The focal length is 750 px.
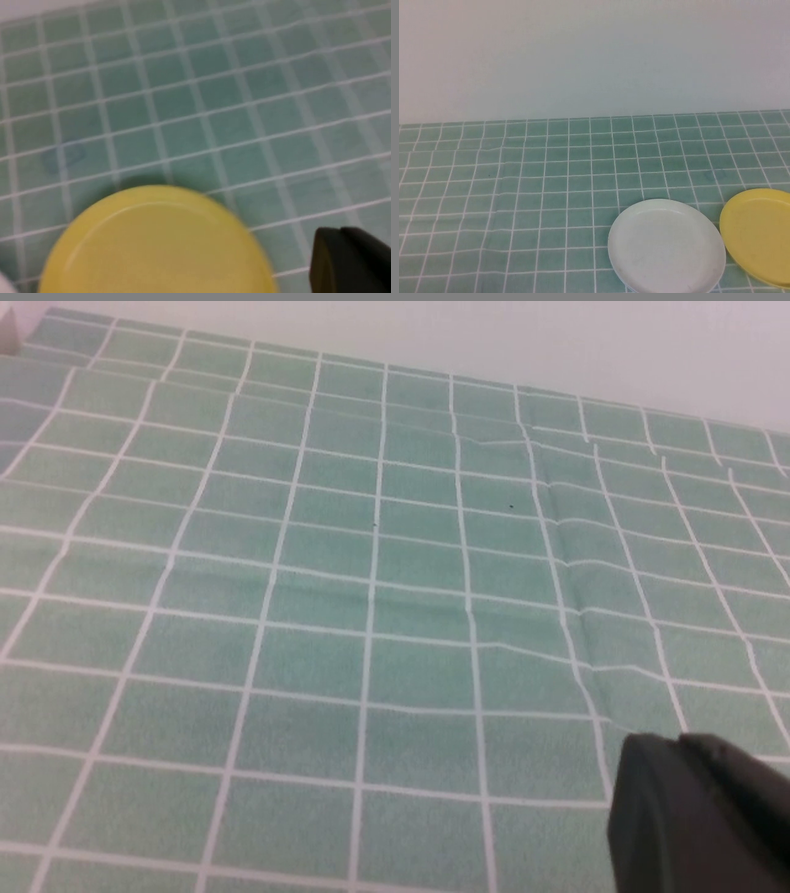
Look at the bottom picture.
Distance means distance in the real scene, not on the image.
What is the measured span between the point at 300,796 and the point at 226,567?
0.486 ft

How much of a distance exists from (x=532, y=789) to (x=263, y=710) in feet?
0.400

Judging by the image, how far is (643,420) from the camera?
2.073 feet

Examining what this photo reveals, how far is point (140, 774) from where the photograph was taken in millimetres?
298

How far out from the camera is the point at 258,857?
27.9cm

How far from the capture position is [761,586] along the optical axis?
47.6 cm

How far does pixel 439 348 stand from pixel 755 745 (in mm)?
408

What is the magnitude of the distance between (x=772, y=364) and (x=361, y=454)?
0.367 m

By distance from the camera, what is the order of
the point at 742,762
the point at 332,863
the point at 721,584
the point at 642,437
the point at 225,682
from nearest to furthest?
the point at 742,762 → the point at 332,863 → the point at 225,682 → the point at 721,584 → the point at 642,437

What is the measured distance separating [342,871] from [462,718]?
0.096 meters

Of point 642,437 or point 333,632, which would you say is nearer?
point 333,632

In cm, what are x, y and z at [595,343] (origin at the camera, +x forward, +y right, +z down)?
(61.9, 17.1, -21.7)

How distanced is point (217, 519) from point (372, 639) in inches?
4.94

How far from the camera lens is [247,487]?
18.10 inches

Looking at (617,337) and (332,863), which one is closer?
(332,863)

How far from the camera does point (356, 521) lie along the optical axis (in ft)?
1.484

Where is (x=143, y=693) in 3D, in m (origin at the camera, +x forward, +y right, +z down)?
(0.328, -0.106, 0.038)

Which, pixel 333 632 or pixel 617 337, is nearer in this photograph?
pixel 333 632

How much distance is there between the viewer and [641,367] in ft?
2.071

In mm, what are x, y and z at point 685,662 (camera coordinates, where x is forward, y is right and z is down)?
(406, 161, 30)

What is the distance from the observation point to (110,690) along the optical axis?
32.6 cm

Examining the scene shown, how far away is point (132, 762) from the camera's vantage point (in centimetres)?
30.1

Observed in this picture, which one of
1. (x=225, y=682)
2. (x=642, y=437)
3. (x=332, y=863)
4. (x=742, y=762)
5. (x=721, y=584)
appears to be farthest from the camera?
(x=642, y=437)
